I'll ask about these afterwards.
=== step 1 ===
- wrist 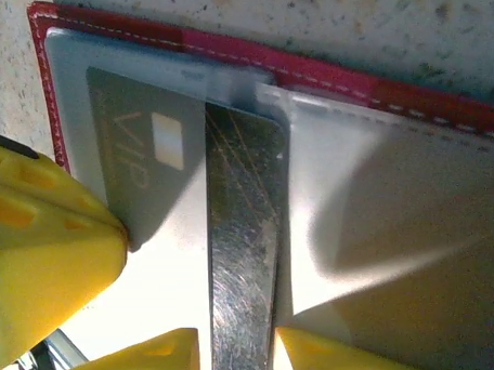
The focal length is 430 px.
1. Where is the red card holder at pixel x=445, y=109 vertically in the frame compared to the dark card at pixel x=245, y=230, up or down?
Up.
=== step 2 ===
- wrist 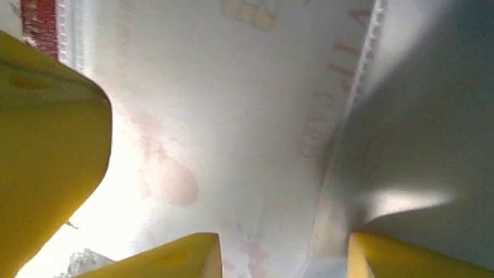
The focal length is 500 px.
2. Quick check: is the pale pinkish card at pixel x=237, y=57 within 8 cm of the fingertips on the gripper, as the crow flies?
Yes.
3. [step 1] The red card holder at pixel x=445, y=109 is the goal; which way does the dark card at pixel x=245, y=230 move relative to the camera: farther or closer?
Closer.
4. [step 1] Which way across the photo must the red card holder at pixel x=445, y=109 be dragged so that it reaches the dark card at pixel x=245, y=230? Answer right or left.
Left.
